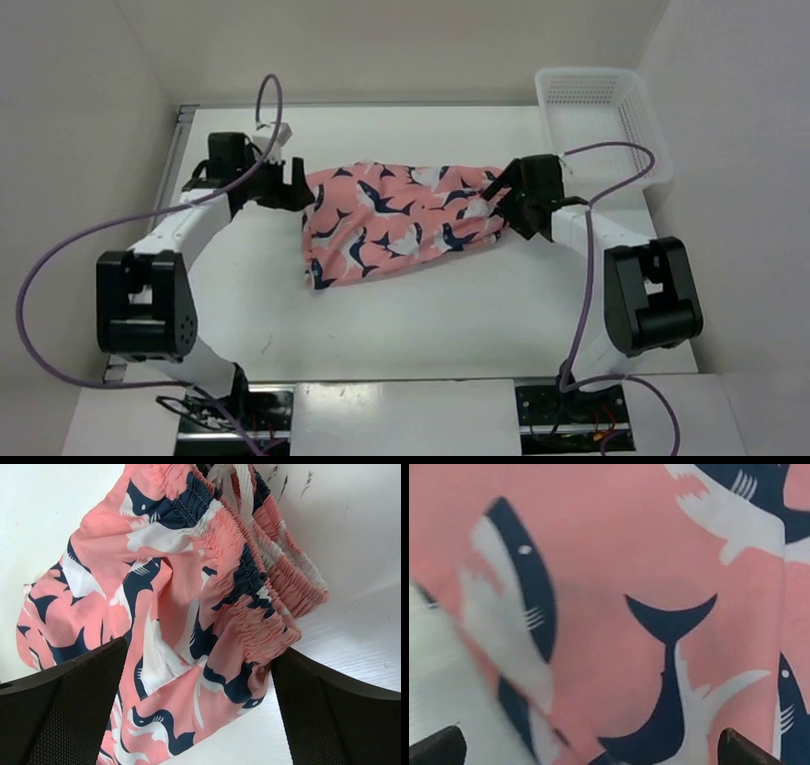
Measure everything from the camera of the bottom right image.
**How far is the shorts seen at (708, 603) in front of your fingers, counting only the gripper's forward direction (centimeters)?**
10

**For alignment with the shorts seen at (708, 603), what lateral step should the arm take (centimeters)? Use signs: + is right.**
5

